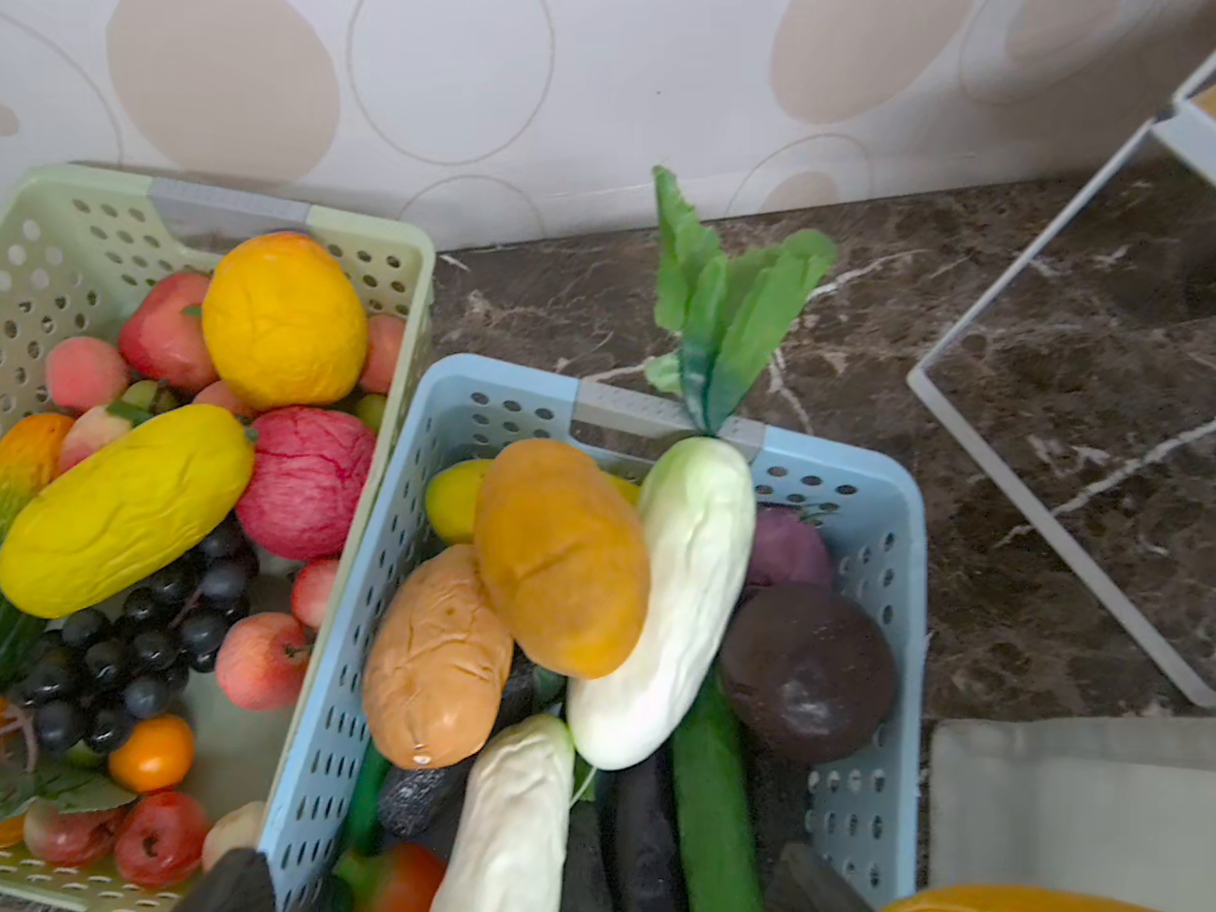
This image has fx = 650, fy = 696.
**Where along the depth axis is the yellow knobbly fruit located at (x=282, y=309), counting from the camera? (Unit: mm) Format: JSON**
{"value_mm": 277}

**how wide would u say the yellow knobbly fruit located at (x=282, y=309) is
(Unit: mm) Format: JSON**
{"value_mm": 69}

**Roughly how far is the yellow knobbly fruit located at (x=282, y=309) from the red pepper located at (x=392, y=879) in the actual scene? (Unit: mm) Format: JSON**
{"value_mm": 221}

